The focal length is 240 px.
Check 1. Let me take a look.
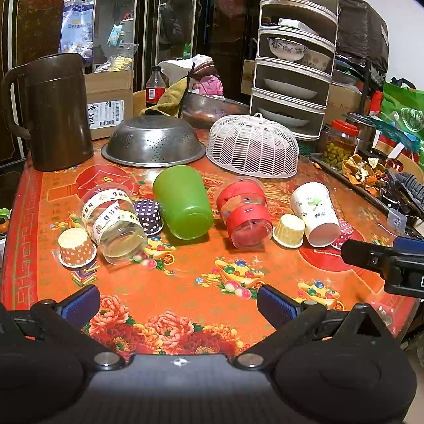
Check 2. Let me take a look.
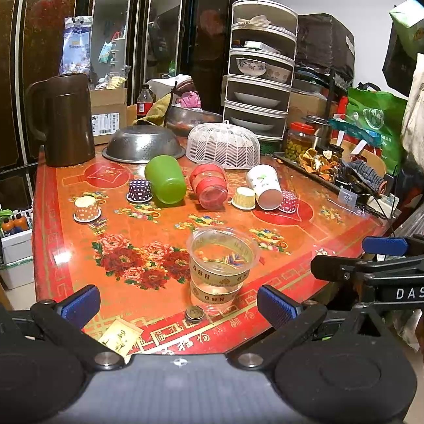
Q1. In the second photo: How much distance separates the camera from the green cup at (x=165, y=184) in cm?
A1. That's 42.1 cm.

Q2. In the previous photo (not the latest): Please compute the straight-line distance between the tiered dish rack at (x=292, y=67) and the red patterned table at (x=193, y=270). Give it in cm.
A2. Roughly 57.2 cm.

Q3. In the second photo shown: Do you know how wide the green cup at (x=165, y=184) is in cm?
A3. Around 6.2 cm across.

